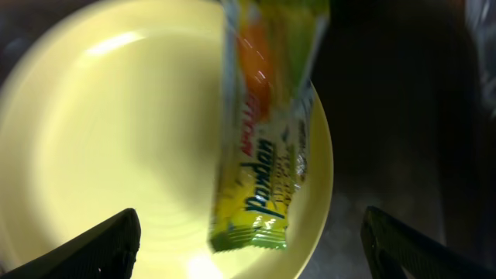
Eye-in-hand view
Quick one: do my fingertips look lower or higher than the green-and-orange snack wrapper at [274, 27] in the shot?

lower

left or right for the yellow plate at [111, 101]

left

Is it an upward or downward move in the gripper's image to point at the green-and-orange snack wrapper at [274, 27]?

up

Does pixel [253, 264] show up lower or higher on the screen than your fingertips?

lower

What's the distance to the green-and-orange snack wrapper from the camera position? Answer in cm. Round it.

12

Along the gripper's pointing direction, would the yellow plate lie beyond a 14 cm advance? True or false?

false

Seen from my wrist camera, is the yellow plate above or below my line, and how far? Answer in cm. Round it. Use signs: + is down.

-3

